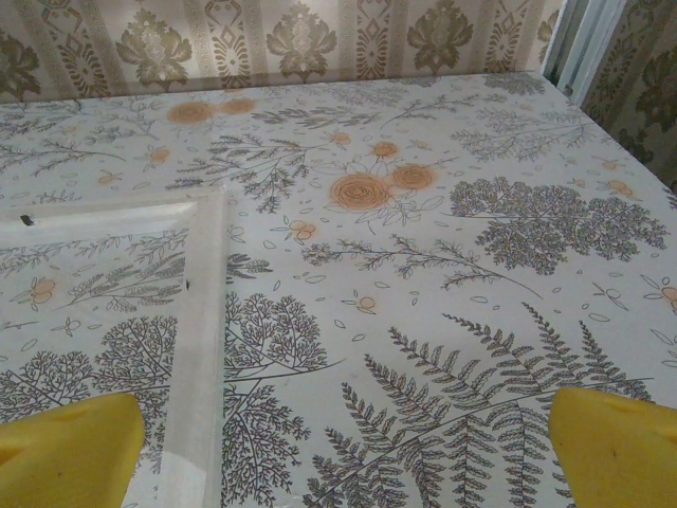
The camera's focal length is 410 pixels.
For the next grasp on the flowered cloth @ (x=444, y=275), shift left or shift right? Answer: right
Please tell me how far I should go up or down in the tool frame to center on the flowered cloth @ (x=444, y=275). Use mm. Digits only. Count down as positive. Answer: 36
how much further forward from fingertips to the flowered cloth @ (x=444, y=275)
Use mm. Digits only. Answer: 133
